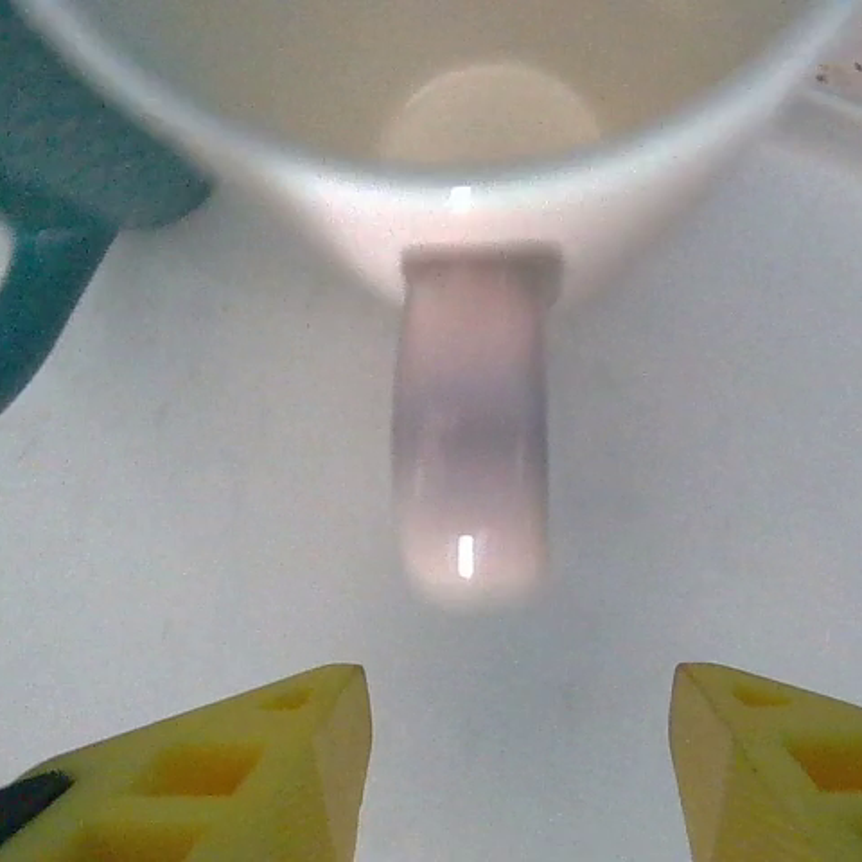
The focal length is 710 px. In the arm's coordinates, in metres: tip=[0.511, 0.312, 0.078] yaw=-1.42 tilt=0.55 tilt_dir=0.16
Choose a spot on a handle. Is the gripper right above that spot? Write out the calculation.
Handle: at (467, 448)
Where the gripper would land: (520, 626)
Offset right in the image ≈ -0.003 m
Offset up in the image ≈ 0.031 m
Image right, in the arm's axes = (cos(yaw), sin(yaw)) = (cos(-1.42), sin(-1.42)) = (0.150, -0.989)
Image up, in the arm's axes = (-sin(yaw), cos(yaw)) = (0.989, 0.150)
Move = offset right × image right + offset up × image up = -0.003 × (0.150, -0.989) + 0.031 × (0.989, 0.150) = (0.030, 0.008) m
Target = tip + move = (0.511, 0.312) + (0.030, 0.008) = (0.541, 0.320) m
Distance to move = √(0.030² + 0.008²) = 0.031 m
Lined up (within 0.02 m)? 0.031 ≥ 0.02, so no
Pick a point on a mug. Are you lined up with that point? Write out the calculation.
Mug: at (483, 153)
Where the gripper would land: (520, 626)
Offset right in the image ≈ -0.007 m
Offset up in the image ≈ 0.101 m
Image right, in the arm's axes = (cos(yaw), sin(yaw)) = (cos(-1.42), sin(-1.42)) = (0.150, -0.989)
Image up, in the arm's axes = (-sin(yaw), cos(yaw)) = (0.989, 0.150)
Move = offset right × image right + offset up × image up = -0.007 × (0.150, -0.989) + 0.101 × (0.989, 0.150) = (0.099, 0.022) m
Target = tip + move = (0.511, 0.312) + (0.099, 0.022) = (0.610, 0.334) m
Distance to move = √(0.099² + 0.022²) = 0.101 m
Lined up (within 0.02 m)? 0.101 ≥ 0.02, so no
